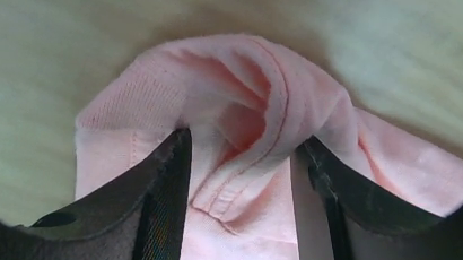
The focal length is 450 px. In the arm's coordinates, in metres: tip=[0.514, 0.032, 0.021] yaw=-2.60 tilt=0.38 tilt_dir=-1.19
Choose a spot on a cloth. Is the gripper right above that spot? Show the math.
Cloth: at (251, 98)
Going straight down, the gripper lands at: (244, 133)
Offset right in the picture ≈ 0.002 m
Offset up in the picture ≈ 0.016 m
Picture right, in the arm's axes = (cos(yaw), sin(yaw)) = (cos(-2.60), sin(-2.60)) = (-0.857, -0.516)
Picture up, in the arm's axes = (-sin(yaw), cos(yaw)) = (0.516, -0.857)
Move = offset right × picture right + offset up × picture up = 0.002 × (-0.857, -0.516) + 0.016 × (0.516, -0.857) = (0.007, -0.015) m
Target = tip + move = (0.514, 0.032) + (0.007, -0.015) = (0.521, 0.017) m
Length of the move = √(0.007² + (-0.015)²) = 0.017 m
Lined up (within 0.02 m)? 0.017 < 0.02, so yes
